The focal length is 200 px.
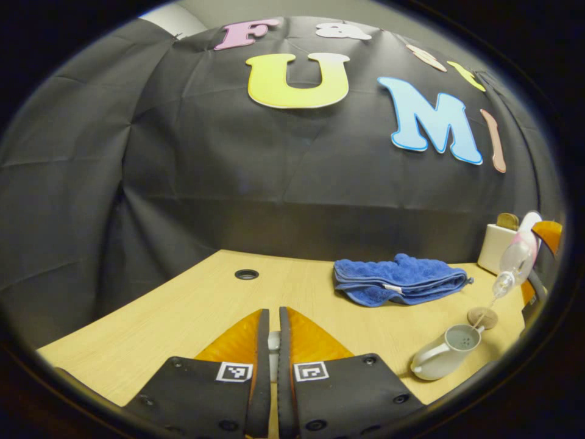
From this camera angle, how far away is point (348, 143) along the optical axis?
49.3 centimetres

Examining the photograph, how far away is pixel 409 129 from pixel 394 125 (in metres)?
0.05

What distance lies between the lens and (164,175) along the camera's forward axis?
0.52m

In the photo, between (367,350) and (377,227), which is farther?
(377,227)

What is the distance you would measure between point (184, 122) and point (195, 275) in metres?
0.53

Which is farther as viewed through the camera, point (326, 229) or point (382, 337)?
point (326, 229)

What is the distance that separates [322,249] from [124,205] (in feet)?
2.32

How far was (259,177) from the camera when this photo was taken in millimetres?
528

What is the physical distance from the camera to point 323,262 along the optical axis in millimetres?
558

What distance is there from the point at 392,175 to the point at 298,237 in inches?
13.23

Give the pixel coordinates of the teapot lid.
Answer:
[273, 346]

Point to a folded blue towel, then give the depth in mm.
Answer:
[400, 280], 361 mm

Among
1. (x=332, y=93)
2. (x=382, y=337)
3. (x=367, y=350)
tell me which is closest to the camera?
(x=367, y=350)

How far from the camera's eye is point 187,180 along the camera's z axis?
0.53 metres

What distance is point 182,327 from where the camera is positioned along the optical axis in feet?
0.68

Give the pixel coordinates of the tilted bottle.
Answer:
(516, 256)

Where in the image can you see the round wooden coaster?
(486, 321)

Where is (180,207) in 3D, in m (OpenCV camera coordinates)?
(-0.362, -0.048, 0.555)

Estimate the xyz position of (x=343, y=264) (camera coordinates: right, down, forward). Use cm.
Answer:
(12.1, 11.7, 43.2)

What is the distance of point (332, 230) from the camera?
533 mm

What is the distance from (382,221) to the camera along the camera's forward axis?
50.5 centimetres
